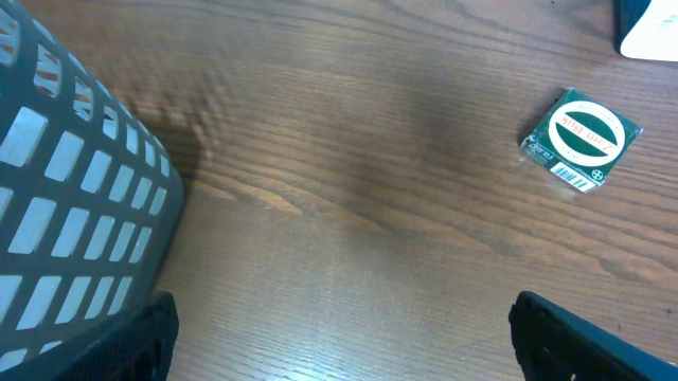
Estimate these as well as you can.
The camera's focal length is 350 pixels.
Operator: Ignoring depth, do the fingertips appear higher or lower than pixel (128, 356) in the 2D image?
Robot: higher
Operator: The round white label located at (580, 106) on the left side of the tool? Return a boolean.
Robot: false
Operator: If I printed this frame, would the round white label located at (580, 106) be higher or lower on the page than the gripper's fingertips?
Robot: higher
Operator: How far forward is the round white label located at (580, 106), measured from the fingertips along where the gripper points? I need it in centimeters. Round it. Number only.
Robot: 21
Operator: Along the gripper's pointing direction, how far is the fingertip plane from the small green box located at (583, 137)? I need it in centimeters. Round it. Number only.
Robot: 19
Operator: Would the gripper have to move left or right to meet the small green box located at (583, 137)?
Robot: right
